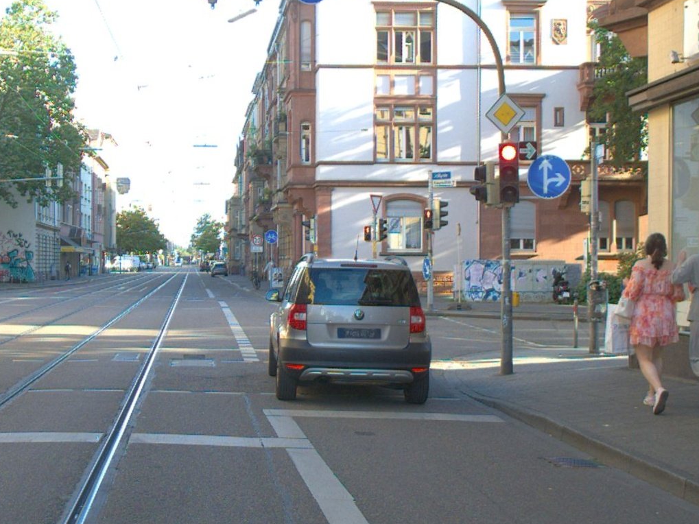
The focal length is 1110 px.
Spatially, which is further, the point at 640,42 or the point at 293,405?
the point at 640,42

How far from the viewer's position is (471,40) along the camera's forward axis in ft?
162

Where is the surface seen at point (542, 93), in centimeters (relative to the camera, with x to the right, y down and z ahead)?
(845, -704, 4974)

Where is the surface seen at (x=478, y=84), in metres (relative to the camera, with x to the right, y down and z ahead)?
(5.63, -7.43, 49.47)

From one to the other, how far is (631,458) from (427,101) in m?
40.9

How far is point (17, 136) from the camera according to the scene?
72471 mm

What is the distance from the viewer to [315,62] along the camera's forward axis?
164 feet

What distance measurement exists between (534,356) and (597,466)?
29.7 ft

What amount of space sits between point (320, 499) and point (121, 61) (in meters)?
35.9

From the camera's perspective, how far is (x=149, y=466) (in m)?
8.52

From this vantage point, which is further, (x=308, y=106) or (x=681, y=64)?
(x=308, y=106)

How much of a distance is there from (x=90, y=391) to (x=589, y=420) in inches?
235

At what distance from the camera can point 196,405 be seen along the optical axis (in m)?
12.3

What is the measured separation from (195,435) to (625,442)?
3.78 m

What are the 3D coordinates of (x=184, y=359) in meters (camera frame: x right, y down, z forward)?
(-2.68, 1.51, 17.93)

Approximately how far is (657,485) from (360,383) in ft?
14.6

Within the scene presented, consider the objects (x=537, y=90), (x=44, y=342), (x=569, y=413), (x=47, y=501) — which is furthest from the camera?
(x=537, y=90)

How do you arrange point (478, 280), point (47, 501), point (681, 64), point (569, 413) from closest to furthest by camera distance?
1. point (47, 501)
2. point (569, 413)
3. point (681, 64)
4. point (478, 280)

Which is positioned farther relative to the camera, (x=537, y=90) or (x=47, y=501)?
(x=537, y=90)

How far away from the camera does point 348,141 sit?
160 ft

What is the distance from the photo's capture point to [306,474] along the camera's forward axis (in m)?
8.52

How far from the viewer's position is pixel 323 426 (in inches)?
438

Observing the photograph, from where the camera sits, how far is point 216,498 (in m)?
7.49
